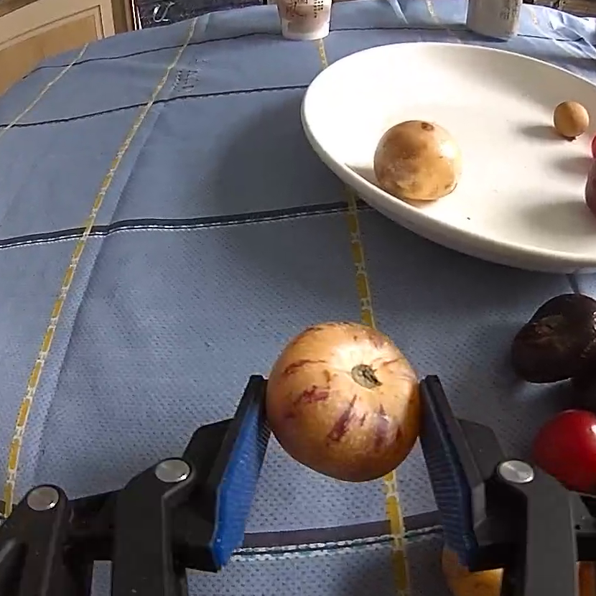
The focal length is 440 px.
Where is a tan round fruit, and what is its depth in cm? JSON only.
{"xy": [418, 154], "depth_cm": 20.5}
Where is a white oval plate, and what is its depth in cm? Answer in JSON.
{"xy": [514, 209], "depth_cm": 22.8}
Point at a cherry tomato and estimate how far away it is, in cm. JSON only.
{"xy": [574, 442], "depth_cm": 12.4}
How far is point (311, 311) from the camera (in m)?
0.20
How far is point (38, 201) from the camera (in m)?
0.25
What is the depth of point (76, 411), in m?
0.16
